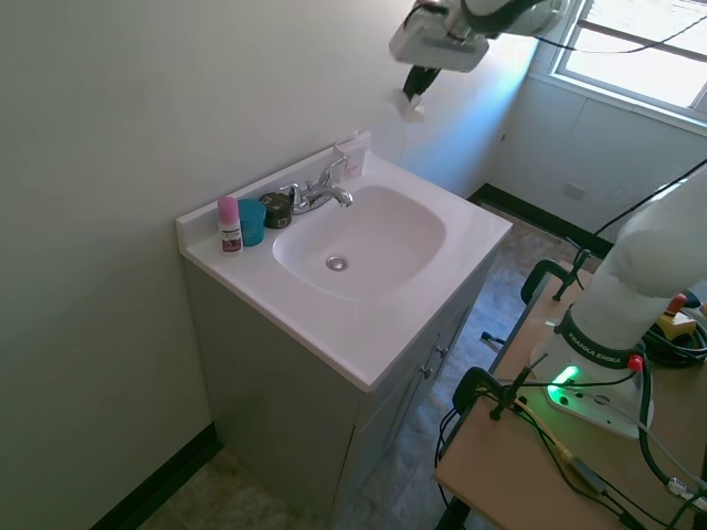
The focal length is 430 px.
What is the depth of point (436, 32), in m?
0.711
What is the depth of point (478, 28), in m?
0.596
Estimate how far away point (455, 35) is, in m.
0.723
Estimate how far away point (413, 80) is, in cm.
80.6
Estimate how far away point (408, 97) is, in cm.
83.3
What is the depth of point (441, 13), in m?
0.698
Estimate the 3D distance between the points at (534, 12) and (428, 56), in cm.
20.3
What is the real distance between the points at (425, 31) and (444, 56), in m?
0.083
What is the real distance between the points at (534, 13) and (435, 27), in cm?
16.6
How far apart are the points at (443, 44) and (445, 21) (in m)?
0.047
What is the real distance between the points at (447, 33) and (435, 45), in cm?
2.6
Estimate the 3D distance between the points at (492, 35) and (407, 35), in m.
0.167
